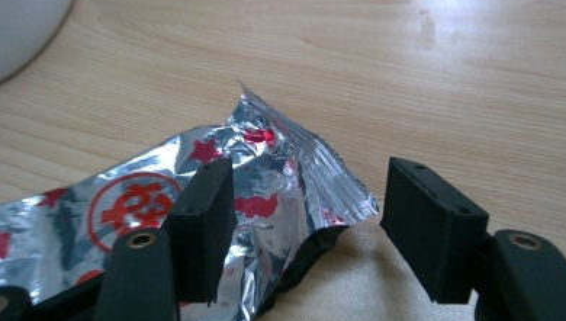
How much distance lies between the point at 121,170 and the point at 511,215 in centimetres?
16.1

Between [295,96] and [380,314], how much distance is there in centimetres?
11.1

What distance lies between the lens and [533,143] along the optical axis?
13.5 cm

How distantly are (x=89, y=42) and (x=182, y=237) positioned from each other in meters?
0.227

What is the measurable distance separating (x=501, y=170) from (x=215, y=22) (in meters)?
0.195

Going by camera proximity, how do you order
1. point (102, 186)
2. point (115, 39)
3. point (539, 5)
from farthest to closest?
point (115, 39)
point (539, 5)
point (102, 186)

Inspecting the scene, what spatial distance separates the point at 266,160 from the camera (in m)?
0.133

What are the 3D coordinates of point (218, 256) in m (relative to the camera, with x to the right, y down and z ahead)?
(-0.016, 0.024, 0.078)

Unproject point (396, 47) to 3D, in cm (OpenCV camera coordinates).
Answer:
(6.6, -6.5, 18.2)

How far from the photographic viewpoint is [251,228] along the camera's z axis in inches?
3.95

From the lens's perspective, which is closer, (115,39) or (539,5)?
(539,5)

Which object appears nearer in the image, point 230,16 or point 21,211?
point 21,211

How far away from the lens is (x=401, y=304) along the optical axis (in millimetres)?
106

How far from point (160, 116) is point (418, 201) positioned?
14.4 centimetres

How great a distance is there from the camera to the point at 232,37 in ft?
0.687

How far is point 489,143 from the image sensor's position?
0.137m

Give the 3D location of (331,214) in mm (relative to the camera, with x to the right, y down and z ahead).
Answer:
(15, 17, 99)

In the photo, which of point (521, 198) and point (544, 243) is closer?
point (544, 243)

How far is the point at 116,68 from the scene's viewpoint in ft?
0.680

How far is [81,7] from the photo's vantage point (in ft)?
0.872

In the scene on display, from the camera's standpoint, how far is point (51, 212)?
13.0cm

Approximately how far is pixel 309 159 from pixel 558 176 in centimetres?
10.0

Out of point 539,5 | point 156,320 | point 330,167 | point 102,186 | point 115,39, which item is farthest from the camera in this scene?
point 115,39
